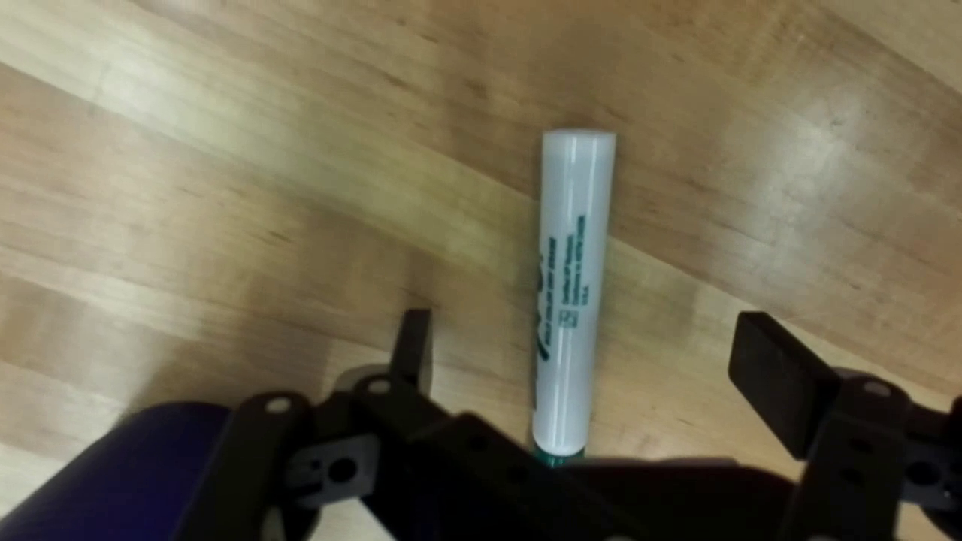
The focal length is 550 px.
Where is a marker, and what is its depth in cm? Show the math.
Pixel: (575, 285)
Edges: (537, 294), (600, 299)
Apparent size = sqrt((600 - 537)**2 + (299 - 294)**2) = 63 px
Physical size ~ 1.7 cm
Distance = focal length * physical size / apparent size = 550 * 1.7 / 63 = 14.8 cm
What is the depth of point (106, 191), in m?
0.15
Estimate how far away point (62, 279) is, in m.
0.15
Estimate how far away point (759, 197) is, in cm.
16.2
